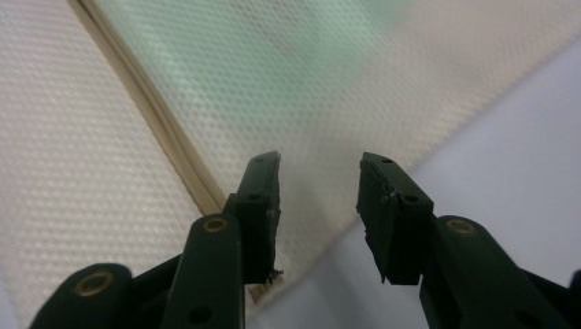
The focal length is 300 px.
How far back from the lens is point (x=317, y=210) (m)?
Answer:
In camera coordinates, point (x=317, y=210) has a depth of 0.138 m.
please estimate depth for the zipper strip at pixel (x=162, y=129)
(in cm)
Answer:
Relative to the camera, the zipper strip at pixel (x=162, y=129) sits at a depth of 14.0 cm.
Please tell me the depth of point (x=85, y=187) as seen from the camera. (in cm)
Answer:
From the viewpoint of this photo, point (x=85, y=187) is 13.1 cm away.
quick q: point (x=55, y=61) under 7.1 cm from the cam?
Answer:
no
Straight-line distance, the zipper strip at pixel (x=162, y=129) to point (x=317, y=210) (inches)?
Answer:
The distance from the zipper strip at pixel (x=162, y=129) to point (x=317, y=210) is 3.2 in.
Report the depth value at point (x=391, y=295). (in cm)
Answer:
From the lens, point (x=391, y=295) is about 13.4 cm away.
